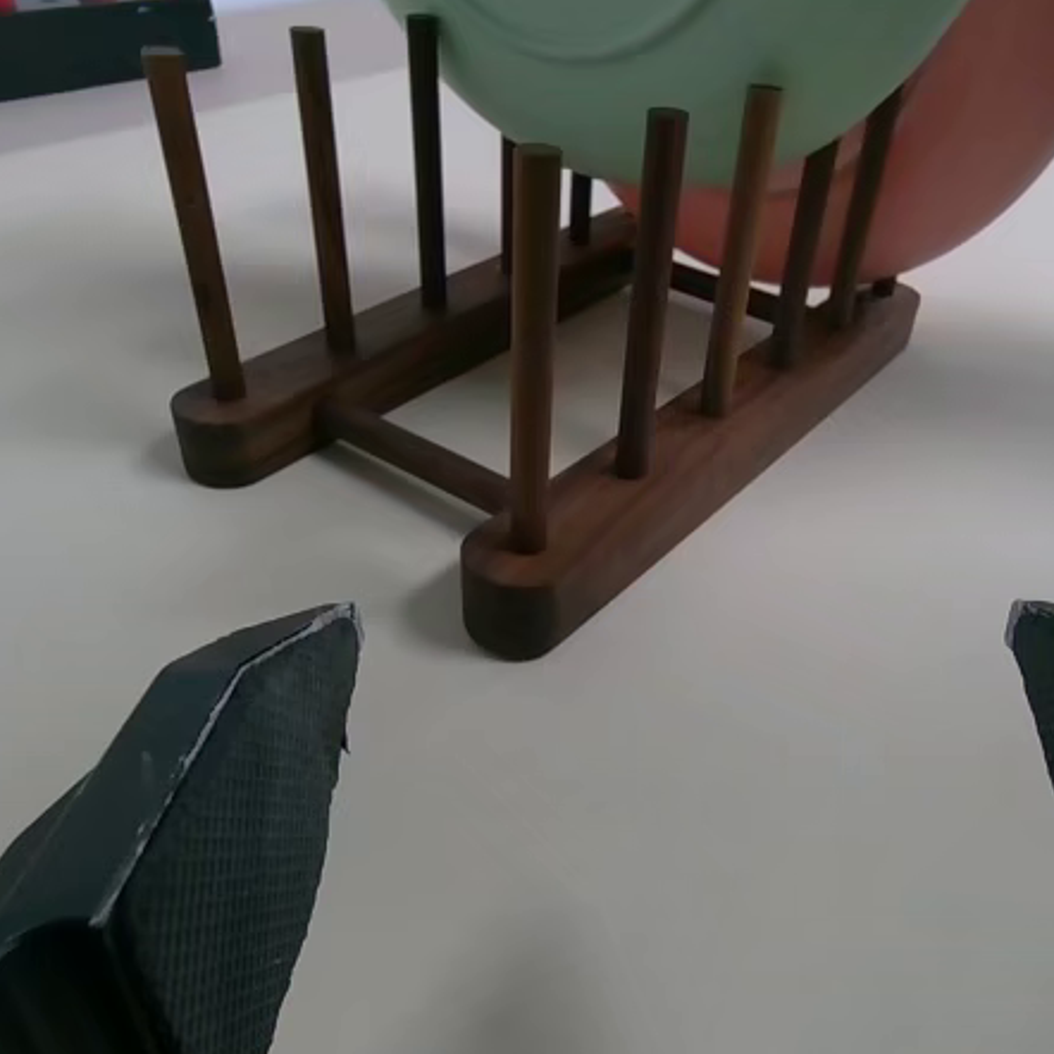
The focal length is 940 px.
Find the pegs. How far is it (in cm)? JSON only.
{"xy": [659, 289], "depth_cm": 17.4}
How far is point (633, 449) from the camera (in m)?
0.19
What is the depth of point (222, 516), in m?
0.20
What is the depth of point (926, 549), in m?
0.21
